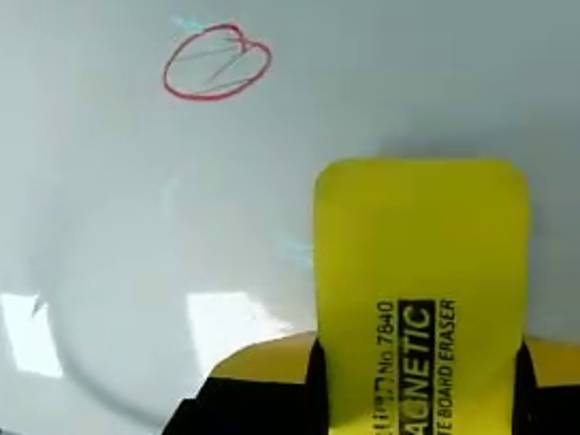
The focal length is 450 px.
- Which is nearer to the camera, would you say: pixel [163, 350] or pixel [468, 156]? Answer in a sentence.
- It looks like pixel [468, 156] is nearer.
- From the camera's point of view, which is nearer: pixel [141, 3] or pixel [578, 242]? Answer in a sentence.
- Pixel [578, 242] is closer to the camera.
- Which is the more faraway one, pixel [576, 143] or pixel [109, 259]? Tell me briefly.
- Probably pixel [109, 259].
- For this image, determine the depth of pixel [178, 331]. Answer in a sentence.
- Its depth is about 15.0 centimeters.
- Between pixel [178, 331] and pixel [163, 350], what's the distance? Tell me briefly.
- Roughly 1.1 centimeters.
